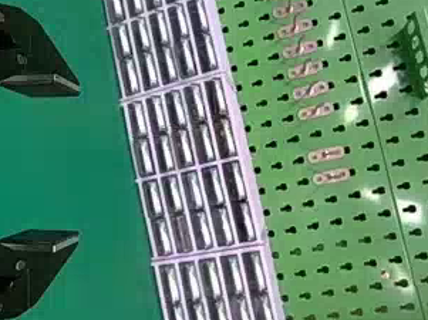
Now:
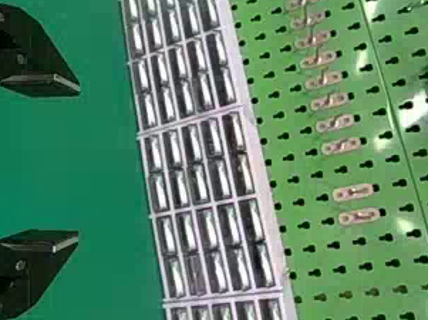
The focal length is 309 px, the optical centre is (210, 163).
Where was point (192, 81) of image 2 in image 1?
[174, 47]
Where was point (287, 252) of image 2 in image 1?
[266, 212]
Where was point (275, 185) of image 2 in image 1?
[254, 150]
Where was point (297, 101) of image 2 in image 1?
[275, 69]
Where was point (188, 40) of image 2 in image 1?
[169, 5]
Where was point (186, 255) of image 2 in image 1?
[173, 216]
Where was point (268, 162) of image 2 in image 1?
[247, 129]
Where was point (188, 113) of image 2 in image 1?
[171, 79]
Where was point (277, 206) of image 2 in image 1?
[257, 170]
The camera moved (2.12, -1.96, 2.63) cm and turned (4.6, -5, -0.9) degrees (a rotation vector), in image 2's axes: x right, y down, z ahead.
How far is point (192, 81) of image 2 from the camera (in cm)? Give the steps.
In image 1: (174, 47)
Lens distortion: small
Corrected for the turn = (174, 47) rotated by (-4.6, 5, 0.9) degrees = (203, 75)
Shift in x = 203 - 192 = 11 px
Pixels from centre = 203 - 210 = -7 px
Depth = (focal length * move right - pixels from centre * move ahead) / shift = (309 * 2.12 - (-7) * 2.63) / 11 = (655.08 - (-18.41)) / 11 = 673.49 / 11 = 61.2 cm
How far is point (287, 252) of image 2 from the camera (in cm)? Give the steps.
In image 1: (266, 212)
Lens distortion: small
Corrected for the turn = (266, 212) rotated by (-4.6, 5, 0.9) degrees = (295, 240)
Shift in y = 240 - 252 = -12 px
Pixels from centre = 240 - 163 = 77 px
Depth = (focal length * move down - pixels from centre * move ahead) / shift = (309 * (-1.96) - 77 * 2.63) / (-12) = (-605.64 - 202.51) / (-12) = -808.15 / (-12) = 67.3 cm
